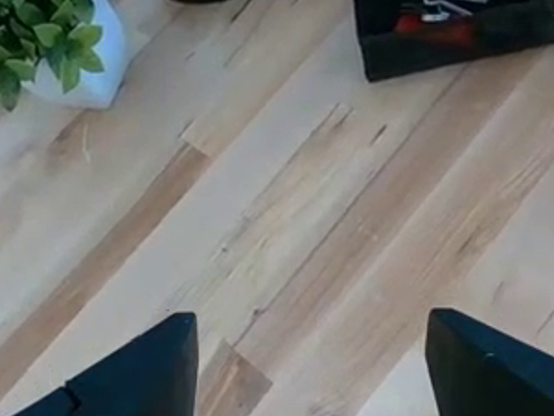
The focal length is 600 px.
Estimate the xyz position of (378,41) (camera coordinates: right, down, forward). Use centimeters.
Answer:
(6.2, -10.2, 37.3)

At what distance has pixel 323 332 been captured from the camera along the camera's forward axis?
12.65 inches

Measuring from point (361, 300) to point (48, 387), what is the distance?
0.197 meters

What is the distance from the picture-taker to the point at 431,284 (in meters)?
0.317

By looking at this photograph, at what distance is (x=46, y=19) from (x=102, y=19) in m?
0.061

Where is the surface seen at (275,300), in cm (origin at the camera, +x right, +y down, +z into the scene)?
(-0.1, 5.3, 33.9)

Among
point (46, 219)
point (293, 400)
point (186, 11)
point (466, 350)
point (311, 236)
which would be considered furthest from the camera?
point (186, 11)

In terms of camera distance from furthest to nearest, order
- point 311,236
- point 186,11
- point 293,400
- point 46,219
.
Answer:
point 186,11 → point 46,219 → point 311,236 → point 293,400

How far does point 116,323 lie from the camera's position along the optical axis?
1.190 feet

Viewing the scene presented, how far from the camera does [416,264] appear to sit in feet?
1.065

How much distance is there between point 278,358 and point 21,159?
270 millimetres

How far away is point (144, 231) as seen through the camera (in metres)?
0.391

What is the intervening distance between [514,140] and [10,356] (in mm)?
336

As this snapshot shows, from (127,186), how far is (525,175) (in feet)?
0.832

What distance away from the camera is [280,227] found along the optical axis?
1.185ft

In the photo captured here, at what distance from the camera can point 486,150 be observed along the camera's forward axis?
0.346 meters

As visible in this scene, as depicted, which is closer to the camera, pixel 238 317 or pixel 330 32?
pixel 238 317

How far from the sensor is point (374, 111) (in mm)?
383

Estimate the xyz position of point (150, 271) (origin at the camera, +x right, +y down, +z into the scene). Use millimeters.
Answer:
(-81, 40, 374)

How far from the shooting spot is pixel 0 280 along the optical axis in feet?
1.334

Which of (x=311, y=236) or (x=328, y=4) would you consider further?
(x=328, y=4)

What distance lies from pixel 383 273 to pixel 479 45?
15.6cm

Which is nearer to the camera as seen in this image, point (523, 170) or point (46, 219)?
point (523, 170)
